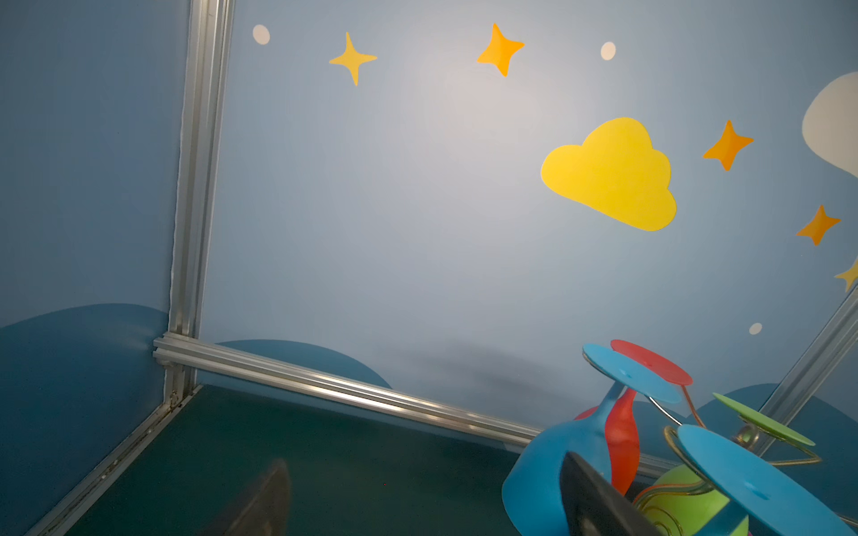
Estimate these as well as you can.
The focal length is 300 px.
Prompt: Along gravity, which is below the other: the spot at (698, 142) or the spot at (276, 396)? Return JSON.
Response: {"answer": "spot at (276, 396)"}

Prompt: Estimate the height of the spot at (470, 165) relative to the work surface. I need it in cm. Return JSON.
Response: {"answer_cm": 44.6}

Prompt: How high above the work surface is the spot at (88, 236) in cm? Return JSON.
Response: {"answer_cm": 24.2}

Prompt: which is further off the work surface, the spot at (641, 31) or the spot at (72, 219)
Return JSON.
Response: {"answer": "spot at (641, 31)"}

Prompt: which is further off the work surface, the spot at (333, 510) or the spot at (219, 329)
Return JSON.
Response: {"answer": "spot at (219, 329)"}

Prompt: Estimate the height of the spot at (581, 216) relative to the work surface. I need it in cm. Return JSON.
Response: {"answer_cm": 44.0}

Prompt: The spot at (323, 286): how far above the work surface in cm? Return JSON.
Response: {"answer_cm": 20.1}

